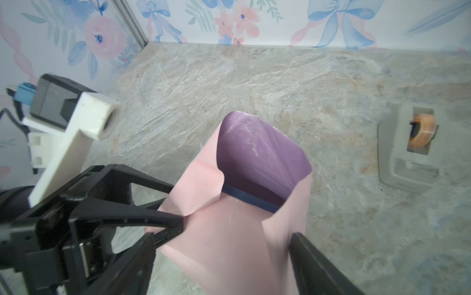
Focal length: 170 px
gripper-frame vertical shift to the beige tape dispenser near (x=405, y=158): Down by 0.03 m.
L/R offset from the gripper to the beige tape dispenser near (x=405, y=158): Right by 0.26 m.
